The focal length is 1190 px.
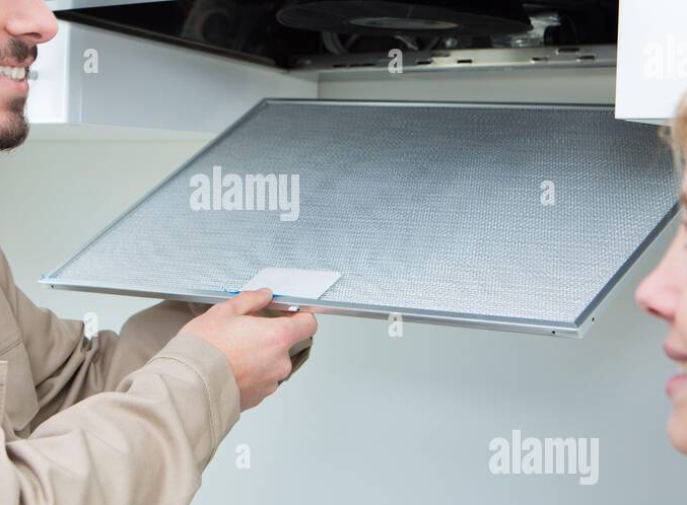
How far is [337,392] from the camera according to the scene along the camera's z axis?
5.01 ft

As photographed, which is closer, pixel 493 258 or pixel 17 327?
pixel 493 258

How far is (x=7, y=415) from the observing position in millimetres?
1109

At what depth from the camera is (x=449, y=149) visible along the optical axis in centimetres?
114

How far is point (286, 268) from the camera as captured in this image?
1.03m

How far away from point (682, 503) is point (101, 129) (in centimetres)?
76

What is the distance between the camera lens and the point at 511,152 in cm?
110

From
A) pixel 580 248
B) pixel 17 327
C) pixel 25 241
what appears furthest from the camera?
pixel 25 241

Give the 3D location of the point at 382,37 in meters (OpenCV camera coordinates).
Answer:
(0.04, -0.24, 1.35)

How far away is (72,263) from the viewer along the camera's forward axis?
44.4 inches

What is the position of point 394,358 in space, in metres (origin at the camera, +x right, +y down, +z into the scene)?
(0.06, 0.13, 1.48)

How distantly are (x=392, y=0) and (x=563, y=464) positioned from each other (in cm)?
57

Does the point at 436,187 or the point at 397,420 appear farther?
the point at 397,420

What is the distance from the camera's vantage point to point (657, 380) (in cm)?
131

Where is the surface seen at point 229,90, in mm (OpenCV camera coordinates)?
(-139, -198, 1439)

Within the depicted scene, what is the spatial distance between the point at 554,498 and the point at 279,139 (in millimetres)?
525

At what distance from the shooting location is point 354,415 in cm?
152

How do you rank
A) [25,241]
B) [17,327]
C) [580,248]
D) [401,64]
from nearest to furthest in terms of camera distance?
[580,248]
[17,327]
[401,64]
[25,241]

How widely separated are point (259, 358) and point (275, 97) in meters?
0.47

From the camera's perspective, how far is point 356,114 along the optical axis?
1.24m

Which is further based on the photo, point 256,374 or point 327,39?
point 327,39

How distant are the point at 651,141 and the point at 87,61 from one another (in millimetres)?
576

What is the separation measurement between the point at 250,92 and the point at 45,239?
18.9 inches
